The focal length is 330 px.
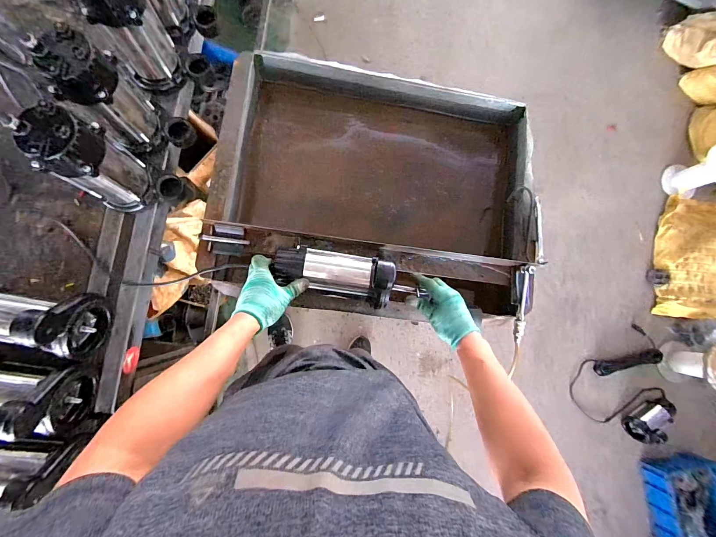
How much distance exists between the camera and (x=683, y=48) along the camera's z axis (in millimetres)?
1578

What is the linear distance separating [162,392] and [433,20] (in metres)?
1.86

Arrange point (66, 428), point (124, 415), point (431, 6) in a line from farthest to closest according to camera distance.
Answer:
1. point (431, 6)
2. point (66, 428)
3. point (124, 415)

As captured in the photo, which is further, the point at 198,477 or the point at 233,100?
the point at 233,100

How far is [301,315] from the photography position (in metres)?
1.44

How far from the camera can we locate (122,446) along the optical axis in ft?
1.14

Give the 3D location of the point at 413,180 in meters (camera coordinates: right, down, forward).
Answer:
(0.155, -0.247, 0.917)

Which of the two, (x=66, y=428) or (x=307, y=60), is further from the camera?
(x=307, y=60)

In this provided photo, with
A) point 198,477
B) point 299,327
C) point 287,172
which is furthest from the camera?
point 299,327

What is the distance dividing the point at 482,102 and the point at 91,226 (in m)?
0.94

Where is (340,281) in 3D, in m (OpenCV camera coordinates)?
(-0.034, 0.024, 0.629)

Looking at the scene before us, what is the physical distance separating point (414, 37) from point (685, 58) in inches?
51.65

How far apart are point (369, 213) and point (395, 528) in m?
0.79

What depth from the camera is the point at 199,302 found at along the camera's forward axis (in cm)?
134.4

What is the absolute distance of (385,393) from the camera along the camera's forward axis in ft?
1.45

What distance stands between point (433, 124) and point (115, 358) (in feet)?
2.98

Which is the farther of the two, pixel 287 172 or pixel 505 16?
pixel 505 16

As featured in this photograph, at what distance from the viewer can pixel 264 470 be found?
0.27 meters

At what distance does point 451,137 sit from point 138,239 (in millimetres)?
792

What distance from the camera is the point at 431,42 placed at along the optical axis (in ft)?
5.22

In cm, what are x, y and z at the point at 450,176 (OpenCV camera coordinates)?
(25.8, -25.7, 90.9)

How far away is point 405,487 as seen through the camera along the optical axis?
0.908 ft

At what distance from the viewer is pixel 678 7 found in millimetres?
1610
